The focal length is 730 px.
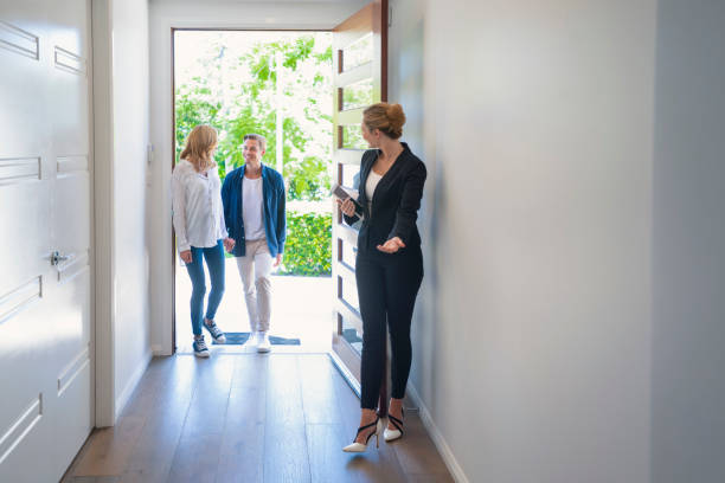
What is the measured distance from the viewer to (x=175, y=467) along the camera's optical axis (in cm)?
310

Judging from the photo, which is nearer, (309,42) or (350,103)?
(350,103)

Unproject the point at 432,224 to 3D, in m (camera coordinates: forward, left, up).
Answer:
(3.53, -0.34, 0.08)

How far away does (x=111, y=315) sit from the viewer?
354 cm

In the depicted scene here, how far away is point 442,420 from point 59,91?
7.07 ft

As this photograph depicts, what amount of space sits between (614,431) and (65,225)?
90.8 inches

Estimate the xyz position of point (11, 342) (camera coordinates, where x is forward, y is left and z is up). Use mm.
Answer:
(2316, 1117, -322)

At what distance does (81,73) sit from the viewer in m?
3.25

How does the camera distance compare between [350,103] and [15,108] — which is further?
[350,103]

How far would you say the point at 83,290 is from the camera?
3.29m

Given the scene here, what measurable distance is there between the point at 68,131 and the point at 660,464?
258cm

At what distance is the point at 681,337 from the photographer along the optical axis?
129 cm

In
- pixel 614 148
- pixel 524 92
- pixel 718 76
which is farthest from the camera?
pixel 524 92

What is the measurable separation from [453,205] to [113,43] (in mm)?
1846

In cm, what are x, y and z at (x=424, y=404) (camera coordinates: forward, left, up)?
(376, -32, -84)

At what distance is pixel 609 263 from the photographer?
1.57 meters

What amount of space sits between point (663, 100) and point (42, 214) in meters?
2.14

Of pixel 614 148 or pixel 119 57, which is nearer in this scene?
pixel 614 148

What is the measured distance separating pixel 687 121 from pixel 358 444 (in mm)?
2416

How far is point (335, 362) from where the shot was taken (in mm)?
4797

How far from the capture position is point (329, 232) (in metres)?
8.70

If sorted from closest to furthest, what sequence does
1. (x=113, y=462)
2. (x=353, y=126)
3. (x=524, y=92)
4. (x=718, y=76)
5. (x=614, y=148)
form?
(x=718, y=76) → (x=614, y=148) → (x=524, y=92) → (x=113, y=462) → (x=353, y=126)

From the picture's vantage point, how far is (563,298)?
72.7 inches
